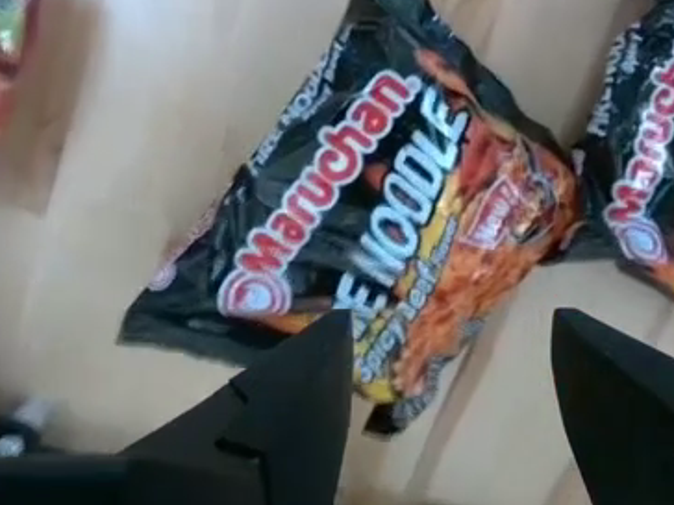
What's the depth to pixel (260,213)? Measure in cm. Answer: 19.6 cm
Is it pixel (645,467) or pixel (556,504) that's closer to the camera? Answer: pixel (645,467)
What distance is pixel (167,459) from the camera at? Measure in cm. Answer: 5.9 cm
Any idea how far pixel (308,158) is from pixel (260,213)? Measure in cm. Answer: 2.4 cm
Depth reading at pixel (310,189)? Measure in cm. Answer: 19.3 cm
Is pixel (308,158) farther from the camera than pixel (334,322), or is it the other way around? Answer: pixel (308,158)
